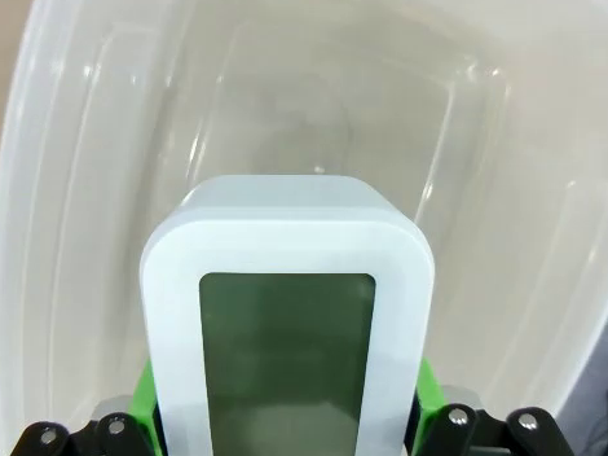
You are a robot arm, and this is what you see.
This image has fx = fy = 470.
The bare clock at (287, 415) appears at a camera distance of 108mm.
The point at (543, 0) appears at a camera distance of 145mm.
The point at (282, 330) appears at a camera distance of 102mm.
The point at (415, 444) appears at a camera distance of 107mm.
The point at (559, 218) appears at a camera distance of 182mm.
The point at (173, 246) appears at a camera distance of 93mm.
